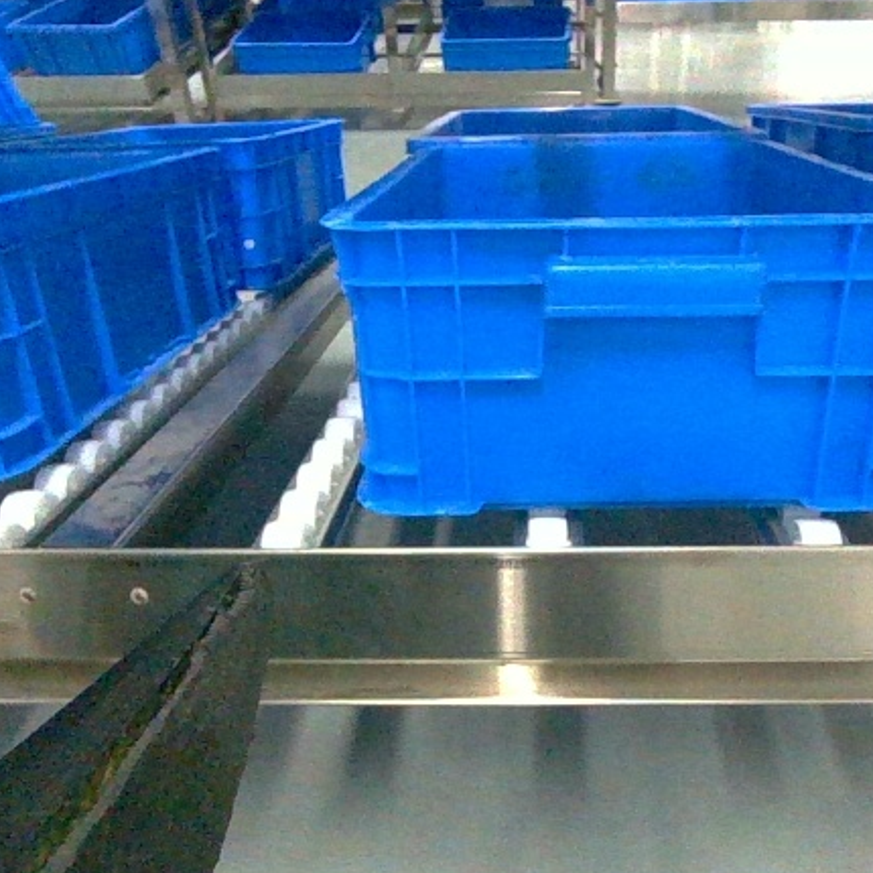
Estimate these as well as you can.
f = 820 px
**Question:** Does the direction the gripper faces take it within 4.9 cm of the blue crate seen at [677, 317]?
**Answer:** no

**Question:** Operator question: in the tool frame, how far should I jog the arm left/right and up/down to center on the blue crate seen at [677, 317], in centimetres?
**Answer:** right by 6.4, then down by 8.4

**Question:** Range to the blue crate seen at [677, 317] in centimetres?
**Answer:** 39.8

